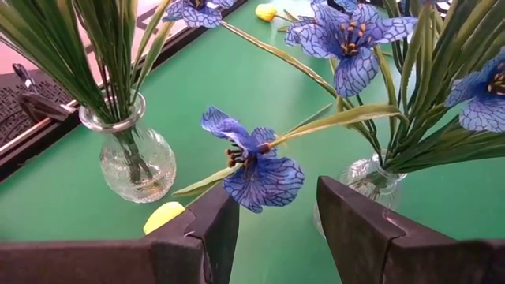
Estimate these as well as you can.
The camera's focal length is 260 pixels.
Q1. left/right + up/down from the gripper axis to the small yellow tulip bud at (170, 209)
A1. left 3.9 in, down 3.9 in

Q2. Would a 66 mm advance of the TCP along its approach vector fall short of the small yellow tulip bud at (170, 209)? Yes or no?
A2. yes

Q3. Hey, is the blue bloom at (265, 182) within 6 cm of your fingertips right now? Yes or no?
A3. yes

